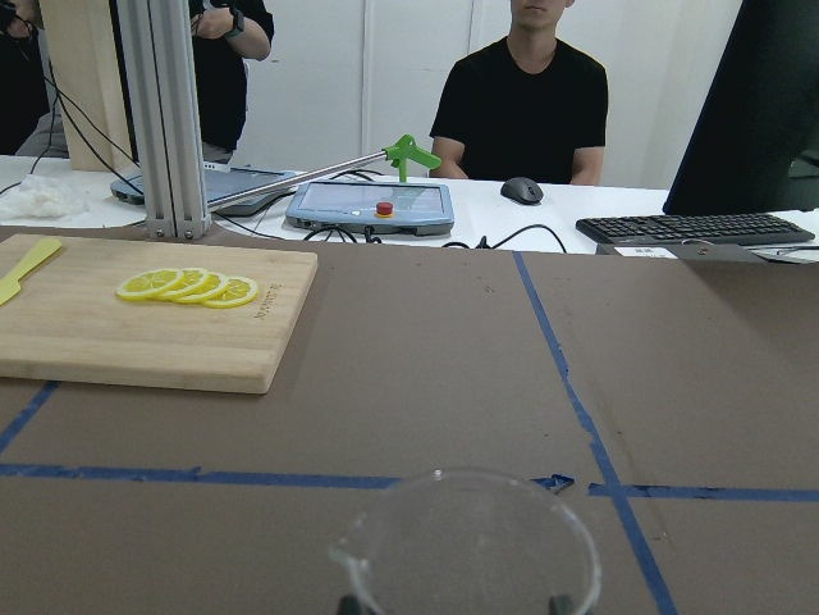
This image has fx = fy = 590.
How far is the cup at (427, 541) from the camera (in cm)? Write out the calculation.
Physical size: about 14.4 cm
Edges: (338, 541), (591, 541)
Apparent size = 591 - 338 = 253 px
Distance = focal length * physical size / apparent size = 590 * 14.4 / 253 = 33.6 cm
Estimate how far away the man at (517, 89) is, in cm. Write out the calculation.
Physical size: about 44.0 cm
Edges: (445, 85), (606, 94)
Apparent size = sqrt((606 - 445)^2 + (94 - 85)^2) = 161 px
Distance = focal length * physical size / apparent size = 590 * 44.0 / 161 = 161.2 cm
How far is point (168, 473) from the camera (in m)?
0.367
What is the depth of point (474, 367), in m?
0.495
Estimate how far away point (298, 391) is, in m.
0.449
